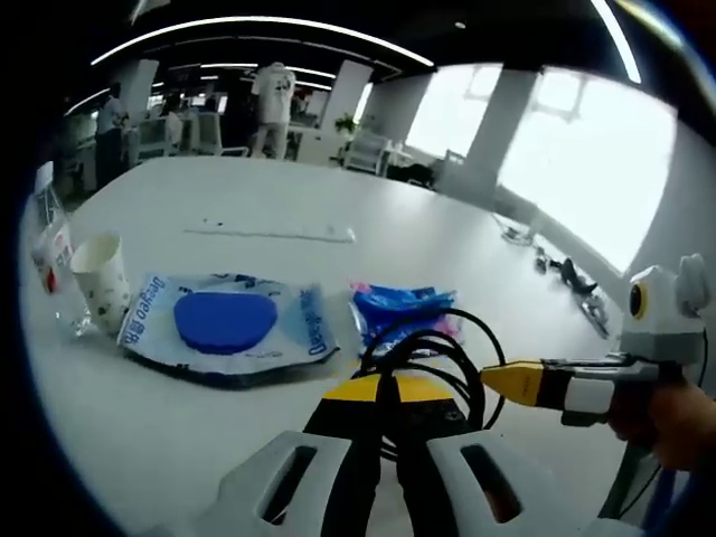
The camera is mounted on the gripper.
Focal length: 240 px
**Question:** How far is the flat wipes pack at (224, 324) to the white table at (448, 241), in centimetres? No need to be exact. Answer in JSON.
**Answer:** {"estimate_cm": 51}

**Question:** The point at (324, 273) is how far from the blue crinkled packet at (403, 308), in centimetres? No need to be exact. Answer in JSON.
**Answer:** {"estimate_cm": 12}

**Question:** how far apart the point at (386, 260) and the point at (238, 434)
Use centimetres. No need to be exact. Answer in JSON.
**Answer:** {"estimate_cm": 32}

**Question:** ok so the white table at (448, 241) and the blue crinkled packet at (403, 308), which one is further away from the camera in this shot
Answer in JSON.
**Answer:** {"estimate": "white table"}

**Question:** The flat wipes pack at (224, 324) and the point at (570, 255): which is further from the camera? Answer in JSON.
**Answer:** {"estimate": "point at (570, 255)"}

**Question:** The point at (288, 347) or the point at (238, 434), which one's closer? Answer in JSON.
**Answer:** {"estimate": "point at (238, 434)"}

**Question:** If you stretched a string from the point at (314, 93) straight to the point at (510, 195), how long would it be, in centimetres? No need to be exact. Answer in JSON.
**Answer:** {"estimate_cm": 469}

